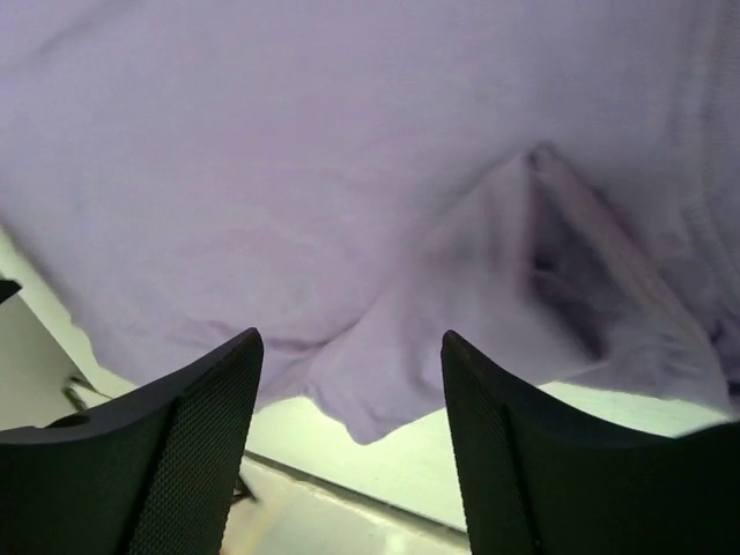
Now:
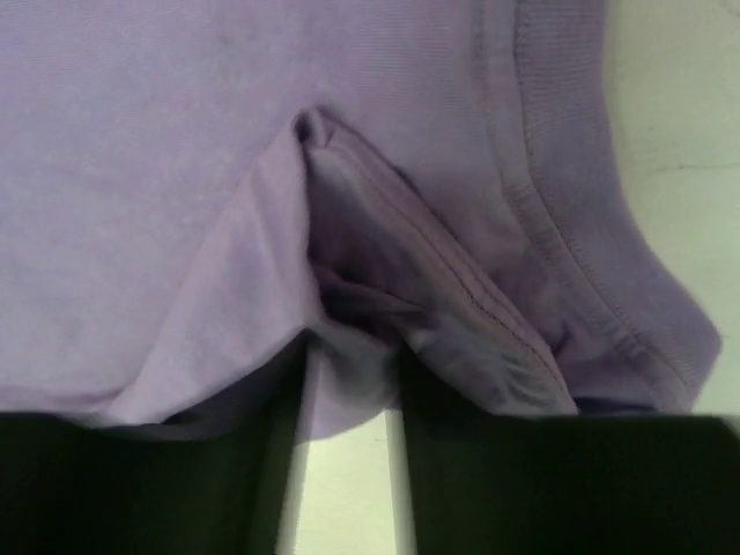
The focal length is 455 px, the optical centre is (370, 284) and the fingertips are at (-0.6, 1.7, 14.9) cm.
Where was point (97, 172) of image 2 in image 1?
[357, 177]
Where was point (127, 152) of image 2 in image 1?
[386, 164]
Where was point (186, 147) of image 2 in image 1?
[433, 164]
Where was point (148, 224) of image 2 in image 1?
[383, 217]
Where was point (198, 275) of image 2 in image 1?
[420, 253]
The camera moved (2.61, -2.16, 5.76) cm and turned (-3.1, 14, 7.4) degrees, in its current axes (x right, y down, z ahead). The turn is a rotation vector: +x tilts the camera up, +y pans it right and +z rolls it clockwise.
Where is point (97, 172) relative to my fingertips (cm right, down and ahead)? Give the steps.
Match in image 1: (357, 177)
Lens distortion: small
Corrected for the turn = (357, 177) rotated by (3.1, -14, -7.4) degrees = (225, 156)
Parallax in x = 225 − 97 = 128 px
Pixels from centre = 225 − 370 = -145 px
Depth = (focal length × move right − pixels from centre × move ahead) ÷ parallax = (455 × 2.61 − (-145) × 5.76) ÷ 128 = (1187.55 − (-835.2)) ÷ 128 = 2022.75 ÷ 128 = 15.8 cm
Right of the camera ≈ -9.6 cm
Down from the camera ≈ -4.0 cm
From the fingertips = (right, down, depth) − fingertips = (-9.6, -4.0, 15.8) − (-0.6, 1.7, 14.9) = (-9.0, -5.7, 0.9) cm
Would the fingertips close on that exact spot? no
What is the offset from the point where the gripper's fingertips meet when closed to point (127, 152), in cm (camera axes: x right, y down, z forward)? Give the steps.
Match in image 1: (386, 164)
Lens distortion: small
Corrected for the turn = (386, 164) rotated by (3.1, -14, -7.4) degrees = (255, 140)
Parallax in x = 255 − 127 = 128 px
Pixels from centre = 255 − 370 = -115 px
Depth = (focal length × move right − pixels from centre × move ahead) ÷ parallax = (455 × 2.61 − (-115) × 5.76) ÷ 128 = (1187.55 − (-662.4)) ÷ 128 = 1849.95 ÷ 128 = 14.5 cm
Right of the camera = (x − centre x) × depth ÷ focal length = (127 − 370) × 14.5 ÷ 455 = -7.7 cm
Down from the camera = (y − centre y) × depth ÷ focal length = (152 − 284) × 14.5 ÷ 455 = -4.2 cm
From the fingertips = (right, down, depth) − fingertips = (-7.7, -4.2, 14.5) − (-0.6, 1.7, 14.9) = (-7.1, -5.9, -0.4) cm
Would the fingertips close on that exact spot? no
